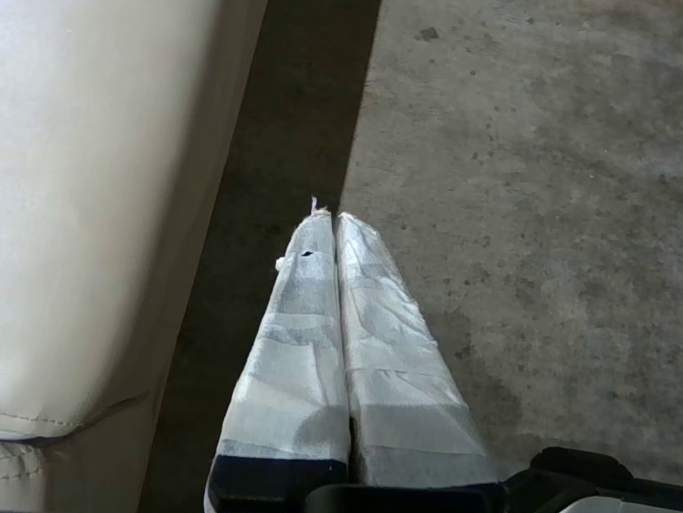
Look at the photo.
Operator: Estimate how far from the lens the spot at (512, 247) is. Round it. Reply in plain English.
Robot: Measured from the camera, the spot at (512, 247) is 0.69 meters away.
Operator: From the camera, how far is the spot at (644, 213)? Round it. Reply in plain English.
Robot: The camera is separated from the spot at (644, 213) by 0.73 meters.
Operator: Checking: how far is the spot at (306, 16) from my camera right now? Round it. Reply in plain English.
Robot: From where the picture was taken, the spot at (306, 16) is about 0.70 meters away.
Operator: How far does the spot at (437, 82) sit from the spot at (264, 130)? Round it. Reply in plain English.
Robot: Taking depth into account, the spot at (264, 130) and the spot at (437, 82) are 0.24 meters apart.
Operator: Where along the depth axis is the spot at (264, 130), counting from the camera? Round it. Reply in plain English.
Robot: The distance between the lens and the spot at (264, 130) is 0.67 meters.
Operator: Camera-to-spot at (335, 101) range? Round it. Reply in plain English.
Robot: The z-distance from the camera to the spot at (335, 101) is 0.69 meters.
